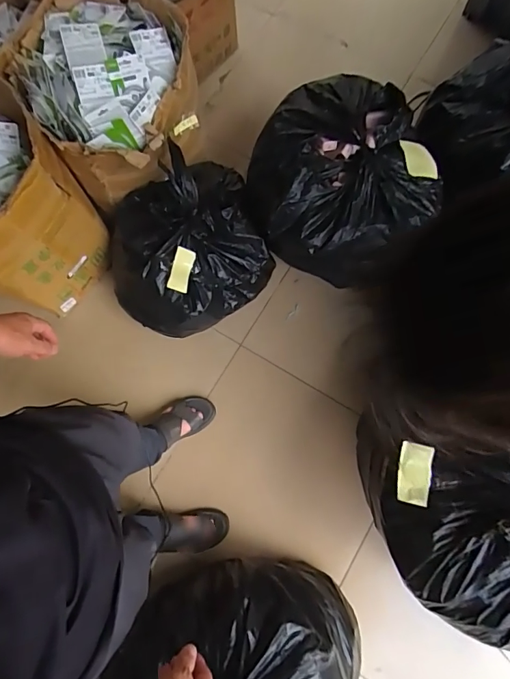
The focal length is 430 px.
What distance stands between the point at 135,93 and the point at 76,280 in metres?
0.571

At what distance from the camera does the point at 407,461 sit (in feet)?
2.855

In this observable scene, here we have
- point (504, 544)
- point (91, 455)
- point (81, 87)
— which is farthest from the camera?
point (81, 87)

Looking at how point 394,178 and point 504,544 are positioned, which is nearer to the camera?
point 504,544

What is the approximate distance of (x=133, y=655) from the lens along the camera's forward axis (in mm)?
882

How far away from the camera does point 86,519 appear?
1.368 ft

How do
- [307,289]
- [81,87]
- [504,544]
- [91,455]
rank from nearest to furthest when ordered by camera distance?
[91,455], [504,544], [81,87], [307,289]

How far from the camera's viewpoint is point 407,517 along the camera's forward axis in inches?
34.12

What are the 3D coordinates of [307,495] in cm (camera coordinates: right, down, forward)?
(14.8, 44.1, 121.5)

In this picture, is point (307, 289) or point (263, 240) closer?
point (263, 240)

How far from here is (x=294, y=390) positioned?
1.318 metres

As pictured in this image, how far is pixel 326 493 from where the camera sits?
1206 mm

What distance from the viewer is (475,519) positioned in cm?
79.5

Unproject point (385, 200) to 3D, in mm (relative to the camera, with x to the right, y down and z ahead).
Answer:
(344, -366, 1131)

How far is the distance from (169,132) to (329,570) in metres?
1.228

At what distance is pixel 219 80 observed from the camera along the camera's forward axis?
1670 mm

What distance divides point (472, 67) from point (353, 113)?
405 mm

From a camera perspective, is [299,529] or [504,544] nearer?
[504,544]

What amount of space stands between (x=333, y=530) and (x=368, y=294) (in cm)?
70.3

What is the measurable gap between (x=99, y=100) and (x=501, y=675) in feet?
5.912

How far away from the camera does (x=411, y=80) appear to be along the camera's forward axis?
1.728 metres

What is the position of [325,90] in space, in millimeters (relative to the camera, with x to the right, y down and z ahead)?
(192, -675, 1164)

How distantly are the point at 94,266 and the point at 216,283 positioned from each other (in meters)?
0.424
